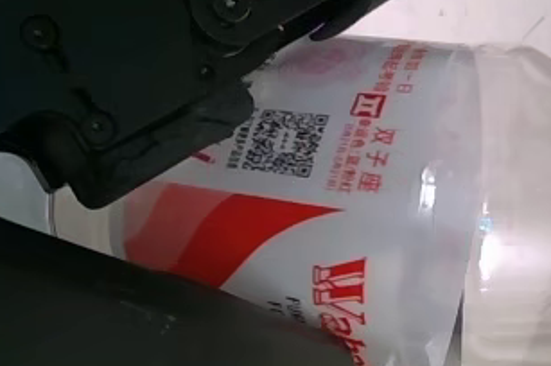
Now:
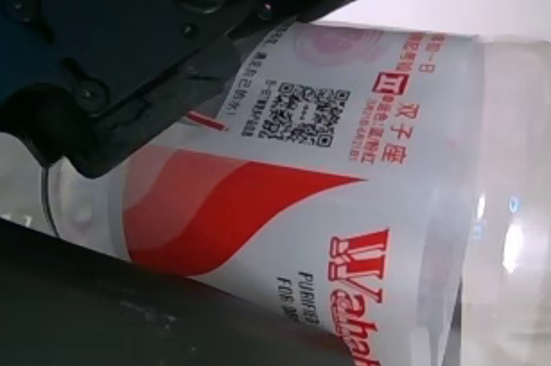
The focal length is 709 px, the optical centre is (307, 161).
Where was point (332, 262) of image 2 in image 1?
moved
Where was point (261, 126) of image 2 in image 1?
moved
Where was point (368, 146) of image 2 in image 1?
moved
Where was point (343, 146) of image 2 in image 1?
moved
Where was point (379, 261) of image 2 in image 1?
moved
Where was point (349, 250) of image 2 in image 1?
moved
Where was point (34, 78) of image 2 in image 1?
on the gripper
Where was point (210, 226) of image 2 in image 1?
moved
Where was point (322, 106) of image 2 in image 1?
moved
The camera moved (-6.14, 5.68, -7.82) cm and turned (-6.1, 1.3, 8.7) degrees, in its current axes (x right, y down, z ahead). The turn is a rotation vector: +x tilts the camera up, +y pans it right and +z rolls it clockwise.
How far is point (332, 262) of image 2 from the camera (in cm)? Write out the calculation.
Match in image 1: it moved, so can't triangulate
Depth ≈ 9.4 cm
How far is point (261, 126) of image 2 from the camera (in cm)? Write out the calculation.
Match in image 1: it moved, so can't triangulate
Depth ≈ 10.0 cm
